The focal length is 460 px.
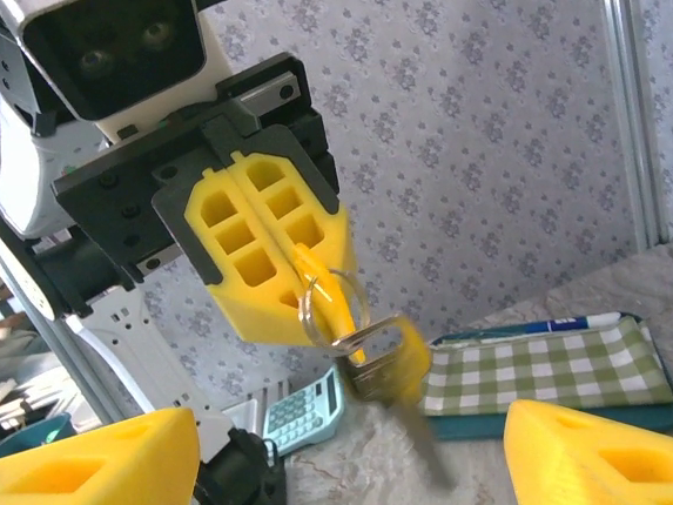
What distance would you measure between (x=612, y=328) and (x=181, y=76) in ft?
2.175

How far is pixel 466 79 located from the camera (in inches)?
28.60

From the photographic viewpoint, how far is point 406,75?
2.342ft

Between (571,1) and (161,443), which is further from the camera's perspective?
(571,1)

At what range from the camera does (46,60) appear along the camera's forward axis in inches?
4.33

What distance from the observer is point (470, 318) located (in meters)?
0.854

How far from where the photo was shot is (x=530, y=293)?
85.5 cm

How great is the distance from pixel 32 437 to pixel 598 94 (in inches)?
47.70

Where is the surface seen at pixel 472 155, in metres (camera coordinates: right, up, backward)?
(0.229, 0.163, -0.763)

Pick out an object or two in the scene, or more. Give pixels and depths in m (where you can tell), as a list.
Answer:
- checked pouch (544,369): 0.608 m
- wire keyring (324,302)
- keys (398,355)
- calculator (303,413): 0.689 m

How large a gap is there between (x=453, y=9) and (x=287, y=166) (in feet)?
2.199

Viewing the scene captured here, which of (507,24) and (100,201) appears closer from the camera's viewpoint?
(100,201)

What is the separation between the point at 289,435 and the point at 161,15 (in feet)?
2.084

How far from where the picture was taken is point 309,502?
561 mm

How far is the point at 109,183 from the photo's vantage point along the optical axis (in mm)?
155

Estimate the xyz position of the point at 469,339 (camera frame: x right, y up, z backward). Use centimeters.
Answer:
(21.2, -13.9, -72.6)

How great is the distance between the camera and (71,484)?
7.4 cm

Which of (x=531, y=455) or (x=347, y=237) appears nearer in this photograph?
(x=531, y=455)
